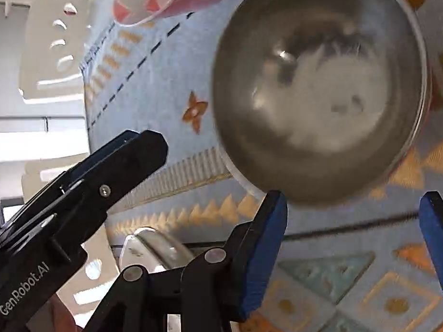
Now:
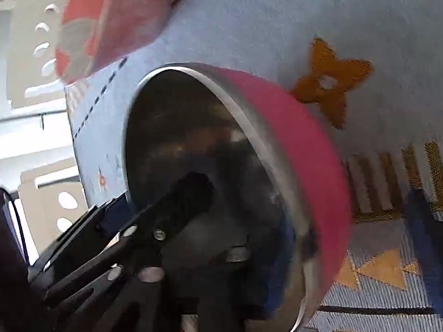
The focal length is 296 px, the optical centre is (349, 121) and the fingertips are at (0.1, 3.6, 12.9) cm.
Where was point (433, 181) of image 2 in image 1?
out of view
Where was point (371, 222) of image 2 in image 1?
[439, 107]
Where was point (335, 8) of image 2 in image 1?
out of view
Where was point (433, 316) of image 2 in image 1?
out of view
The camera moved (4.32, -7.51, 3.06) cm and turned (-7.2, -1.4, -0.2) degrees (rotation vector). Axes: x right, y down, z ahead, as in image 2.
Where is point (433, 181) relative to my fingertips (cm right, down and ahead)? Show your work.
In image 1: out of view, so can't triangulate
Depth by eye ≈ 12.0 cm
Right of the camera = (x - centre x) · depth / focal length = (433 - 349) · 12.0 / 296 = 3.4 cm
Down from the camera = (y - centre y) · depth / focal length = (181 - 121) · 12.0 / 296 = 2.4 cm
Offset = (right, down, depth) - fingertips = (3.4, 2.4, 12.0) - (0.1, 3.6, 12.9) = (3.3, -1.2, -0.9) cm
Between the fingers? maybe
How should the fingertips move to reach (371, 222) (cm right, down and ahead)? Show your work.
In image 1: (439, 107)
Lens distortion: small
With the camera's turn undone = (439, 107) rotated by (7.2, 1.4, 0.2) degrees = (448, 69)
Disparity in y = 69 - 222 = -153 px
Pixels from centre = 69 - 121 = -52 px
Depth = (focal length · move down - pixels from centre · move ahead) / disparity = (296 · (-7.51) - (-52) · 3.06) / (-153) = (-2222.96 - (-159.12)) / (-153) = -2063.84 / (-153) = 13.5 cm
Right of the camera ≈ 1.0 cm
Down from the camera ≈ 4.8 cm
Offset = (right, down, depth) - fingertips = (1.0, 4.8, 13.5) - (0.1, 3.6, 12.9) = (0.9, 1.2, 0.6) cm
Between the fingers? maybe
